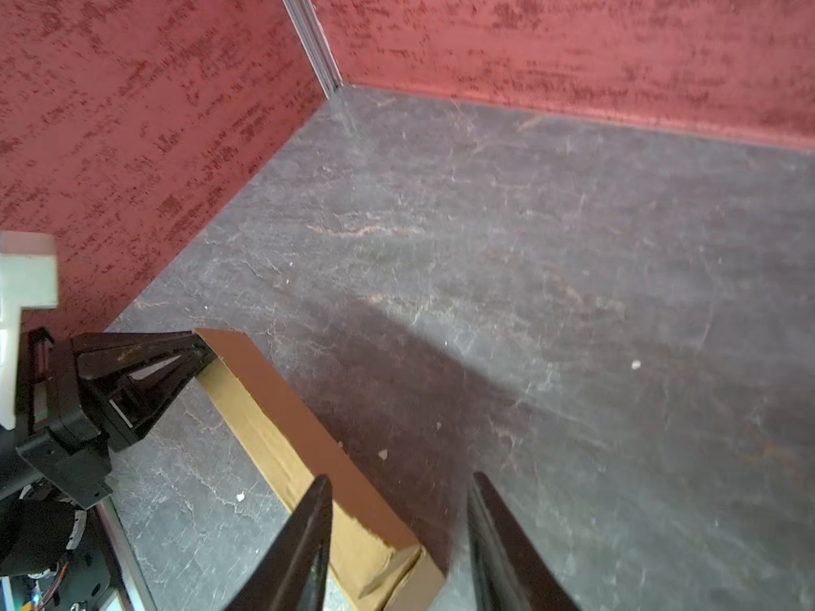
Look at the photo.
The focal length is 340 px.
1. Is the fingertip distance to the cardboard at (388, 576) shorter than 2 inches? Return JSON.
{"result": false}
